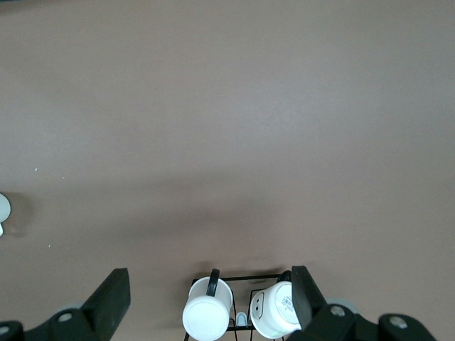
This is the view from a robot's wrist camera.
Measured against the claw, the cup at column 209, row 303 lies left.
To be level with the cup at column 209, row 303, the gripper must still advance 12.3 in.
